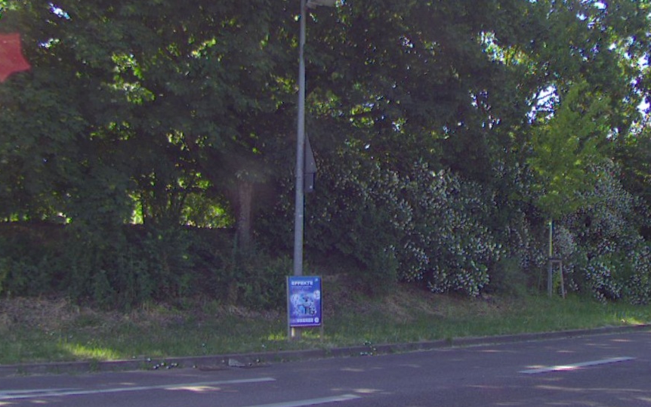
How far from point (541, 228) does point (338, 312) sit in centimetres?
1135

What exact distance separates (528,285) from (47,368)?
1611cm

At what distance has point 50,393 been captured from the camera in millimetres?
8495

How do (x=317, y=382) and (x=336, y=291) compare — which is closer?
(x=317, y=382)

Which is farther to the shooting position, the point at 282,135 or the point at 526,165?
the point at 526,165

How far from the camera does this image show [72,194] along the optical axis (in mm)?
13201

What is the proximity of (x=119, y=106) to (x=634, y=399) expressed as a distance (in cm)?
925

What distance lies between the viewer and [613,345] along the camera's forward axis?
14446 millimetres

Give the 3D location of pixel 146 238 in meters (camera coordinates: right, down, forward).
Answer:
(-3.96, 0.74, 16.53)

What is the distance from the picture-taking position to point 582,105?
25.0 metres

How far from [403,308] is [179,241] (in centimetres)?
560

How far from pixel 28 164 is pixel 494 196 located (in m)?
16.0

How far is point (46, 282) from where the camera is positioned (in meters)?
14.2

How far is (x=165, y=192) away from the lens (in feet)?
62.9

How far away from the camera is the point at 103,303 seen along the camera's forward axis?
14080 mm

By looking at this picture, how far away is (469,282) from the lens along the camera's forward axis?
66.5ft

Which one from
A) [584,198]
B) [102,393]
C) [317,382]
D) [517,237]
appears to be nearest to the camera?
[102,393]

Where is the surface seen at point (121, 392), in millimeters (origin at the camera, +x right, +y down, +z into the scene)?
(-2404, 2142, 8670)

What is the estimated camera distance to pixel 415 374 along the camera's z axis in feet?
34.1

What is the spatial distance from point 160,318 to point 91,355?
3526 mm

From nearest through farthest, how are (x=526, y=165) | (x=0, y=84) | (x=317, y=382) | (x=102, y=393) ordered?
(x=102, y=393) < (x=317, y=382) < (x=0, y=84) < (x=526, y=165)

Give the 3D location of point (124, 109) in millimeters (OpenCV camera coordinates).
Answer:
(-3479, -1570, 13100)
